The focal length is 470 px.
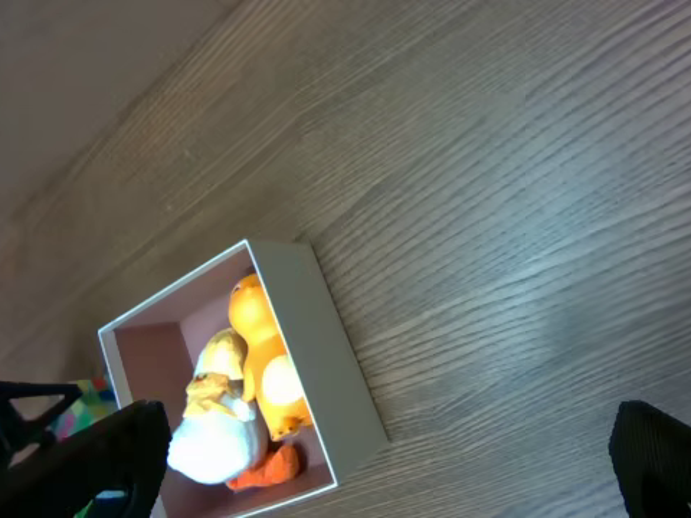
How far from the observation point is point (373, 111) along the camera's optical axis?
0.42 metres

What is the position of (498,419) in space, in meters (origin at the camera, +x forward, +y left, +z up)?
(0.358, -0.121, -0.126)

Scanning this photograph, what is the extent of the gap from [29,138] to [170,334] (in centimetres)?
29.0

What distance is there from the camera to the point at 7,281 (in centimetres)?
68.8

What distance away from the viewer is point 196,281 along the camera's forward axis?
1.368ft

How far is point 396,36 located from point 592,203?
0.730ft

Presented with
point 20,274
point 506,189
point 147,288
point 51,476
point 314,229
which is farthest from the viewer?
point 20,274

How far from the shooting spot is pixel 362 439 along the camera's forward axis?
1.221 feet

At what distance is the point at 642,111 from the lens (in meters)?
0.32

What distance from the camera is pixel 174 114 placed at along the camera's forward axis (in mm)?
541

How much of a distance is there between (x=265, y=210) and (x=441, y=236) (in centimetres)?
18.5

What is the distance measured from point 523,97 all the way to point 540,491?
305 millimetres

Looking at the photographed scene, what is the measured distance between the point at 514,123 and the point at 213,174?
31.2cm

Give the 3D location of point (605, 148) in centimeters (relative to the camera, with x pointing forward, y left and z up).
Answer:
(32.6, -19.1, 8.1)

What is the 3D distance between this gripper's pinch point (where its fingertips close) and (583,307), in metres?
0.29

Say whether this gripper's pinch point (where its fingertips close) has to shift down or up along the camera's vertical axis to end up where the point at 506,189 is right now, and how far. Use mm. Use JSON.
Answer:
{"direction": "up", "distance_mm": 90}

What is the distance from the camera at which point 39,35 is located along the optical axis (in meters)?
0.45

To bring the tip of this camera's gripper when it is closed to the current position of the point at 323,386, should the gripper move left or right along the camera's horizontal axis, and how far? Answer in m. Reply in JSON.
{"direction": "left", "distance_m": 0.024}

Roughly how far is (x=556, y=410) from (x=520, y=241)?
131mm

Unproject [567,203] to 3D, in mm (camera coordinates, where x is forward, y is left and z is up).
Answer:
(338, -168, 42)

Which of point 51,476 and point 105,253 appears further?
point 105,253

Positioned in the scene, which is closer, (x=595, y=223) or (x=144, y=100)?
(x=595, y=223)

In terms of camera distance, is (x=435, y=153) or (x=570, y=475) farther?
(x=435, y=153)

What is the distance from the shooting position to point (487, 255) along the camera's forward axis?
0.37 m

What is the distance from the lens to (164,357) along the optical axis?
0.49 m

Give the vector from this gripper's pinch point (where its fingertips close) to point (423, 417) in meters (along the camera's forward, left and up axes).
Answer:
(0.294, -0.059, -0.099)

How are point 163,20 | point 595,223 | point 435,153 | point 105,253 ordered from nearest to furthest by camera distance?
point 595,223, point 435,153, point 163,20, point 105,253
